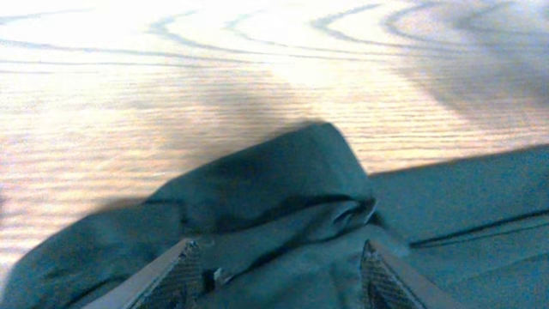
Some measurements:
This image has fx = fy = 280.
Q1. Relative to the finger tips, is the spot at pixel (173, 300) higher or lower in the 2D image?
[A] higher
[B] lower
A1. B

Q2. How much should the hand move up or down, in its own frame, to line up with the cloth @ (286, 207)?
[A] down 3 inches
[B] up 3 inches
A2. A

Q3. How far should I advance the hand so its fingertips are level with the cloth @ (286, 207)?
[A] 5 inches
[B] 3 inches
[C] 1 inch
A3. A

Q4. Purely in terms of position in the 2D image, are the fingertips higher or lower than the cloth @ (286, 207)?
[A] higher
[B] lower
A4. B

